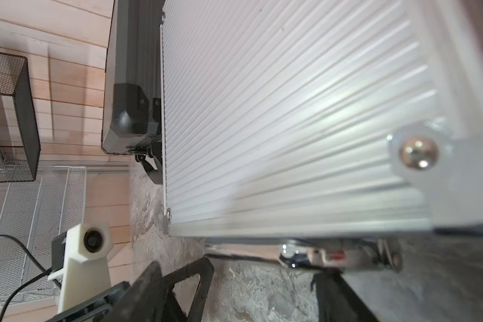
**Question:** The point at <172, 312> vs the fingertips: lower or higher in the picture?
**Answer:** lower

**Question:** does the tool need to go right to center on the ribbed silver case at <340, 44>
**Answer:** yes

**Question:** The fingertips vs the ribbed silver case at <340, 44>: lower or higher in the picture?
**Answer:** lower

